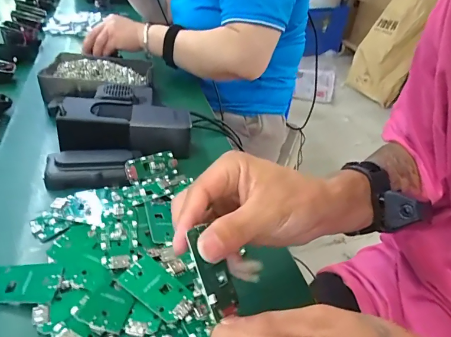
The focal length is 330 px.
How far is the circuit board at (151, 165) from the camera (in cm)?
39.1
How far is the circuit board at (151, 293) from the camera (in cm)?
26.5
